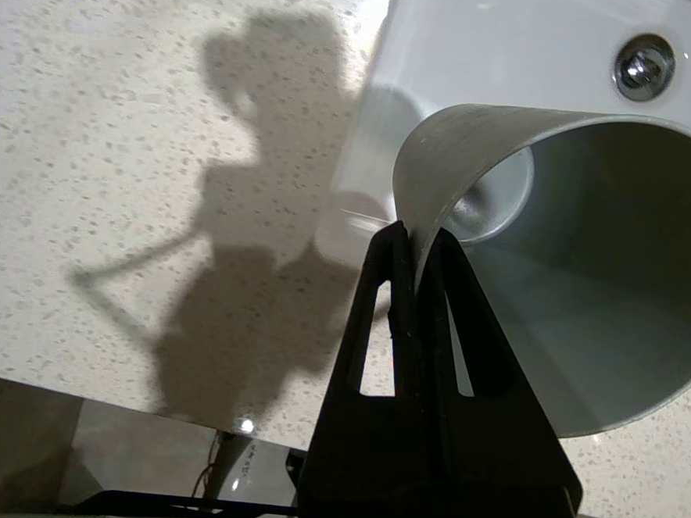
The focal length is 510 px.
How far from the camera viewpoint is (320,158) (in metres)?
0.297

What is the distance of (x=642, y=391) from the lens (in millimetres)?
137

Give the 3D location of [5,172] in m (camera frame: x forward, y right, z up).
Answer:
(0.287, -0.186, 0.047)

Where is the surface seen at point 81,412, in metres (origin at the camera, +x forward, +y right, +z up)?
(1.250, -0.634, -0.370)

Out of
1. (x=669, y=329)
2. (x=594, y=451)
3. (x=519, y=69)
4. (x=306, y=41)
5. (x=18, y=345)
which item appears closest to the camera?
(x=669, y=329)

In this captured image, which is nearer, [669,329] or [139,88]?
[669,329]

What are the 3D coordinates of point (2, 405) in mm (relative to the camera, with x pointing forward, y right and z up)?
(807, -529, -228)

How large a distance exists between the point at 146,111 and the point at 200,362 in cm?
15.1

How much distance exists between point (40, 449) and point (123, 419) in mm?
213

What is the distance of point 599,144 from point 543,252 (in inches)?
1.88

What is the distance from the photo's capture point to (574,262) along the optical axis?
0.182 m

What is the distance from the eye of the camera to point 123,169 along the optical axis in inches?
11.45

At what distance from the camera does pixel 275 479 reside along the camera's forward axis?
1.036 meters

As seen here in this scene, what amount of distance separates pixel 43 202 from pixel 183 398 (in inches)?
5.55

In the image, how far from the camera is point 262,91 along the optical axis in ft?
0.938

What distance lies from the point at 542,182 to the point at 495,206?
2.1 centimetres

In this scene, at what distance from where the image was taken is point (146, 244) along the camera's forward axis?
302 mm

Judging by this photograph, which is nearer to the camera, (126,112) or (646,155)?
(646,155)

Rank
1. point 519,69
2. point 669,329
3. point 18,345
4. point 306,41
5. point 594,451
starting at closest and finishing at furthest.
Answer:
point 669,329 < point 306,41 < point 18,345 < point 594,451 < point 519,69

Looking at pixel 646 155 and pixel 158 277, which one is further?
pixel 158 277

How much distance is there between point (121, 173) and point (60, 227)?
4.7cm

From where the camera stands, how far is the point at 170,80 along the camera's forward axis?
0.924 ft

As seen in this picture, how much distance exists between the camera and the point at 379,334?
1.036ft
